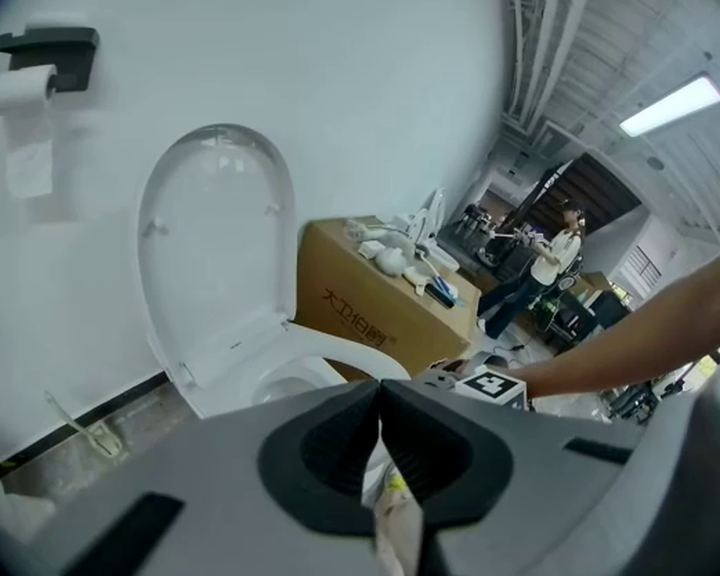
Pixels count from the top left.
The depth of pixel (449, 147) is 4.9 feet.
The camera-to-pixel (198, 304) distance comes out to 1.3 feet.
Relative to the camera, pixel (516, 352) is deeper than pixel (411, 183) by 1.8 feet.
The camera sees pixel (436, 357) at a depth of 2.4 feet.
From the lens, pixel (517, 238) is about 8.3 feet away.
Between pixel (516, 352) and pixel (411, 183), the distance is 6.9 feet.
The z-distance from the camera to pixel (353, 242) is 2.8 feet.
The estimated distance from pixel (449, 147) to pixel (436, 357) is 5.8 feet.
